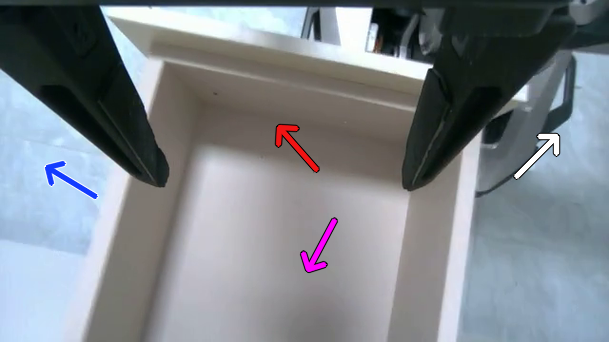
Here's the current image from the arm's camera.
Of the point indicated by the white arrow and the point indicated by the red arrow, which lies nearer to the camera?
The point indicated by the red arrow
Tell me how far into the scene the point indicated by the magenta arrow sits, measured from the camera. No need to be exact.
About 16 inches
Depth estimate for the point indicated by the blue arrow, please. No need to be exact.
About 29 inches
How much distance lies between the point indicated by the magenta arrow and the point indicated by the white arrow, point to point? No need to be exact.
About 35 inches
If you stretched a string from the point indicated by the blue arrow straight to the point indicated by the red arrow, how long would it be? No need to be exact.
About 26 inches
